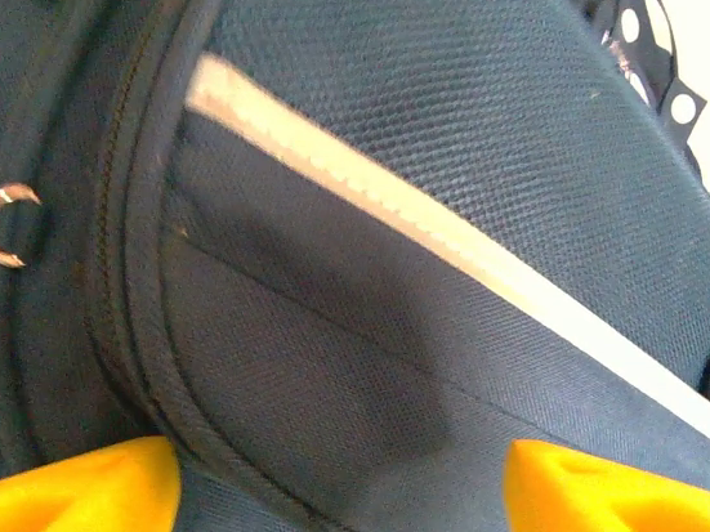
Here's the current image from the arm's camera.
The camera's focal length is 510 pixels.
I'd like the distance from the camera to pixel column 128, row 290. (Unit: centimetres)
7.8 cm
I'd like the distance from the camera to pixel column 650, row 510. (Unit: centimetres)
7.3 cm
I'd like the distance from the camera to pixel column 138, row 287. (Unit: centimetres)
7.8 cm
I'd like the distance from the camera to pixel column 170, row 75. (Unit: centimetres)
7.7 cm
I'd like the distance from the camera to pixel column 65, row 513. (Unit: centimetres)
6.4 cm
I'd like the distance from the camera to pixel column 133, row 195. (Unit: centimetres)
7.8 cm
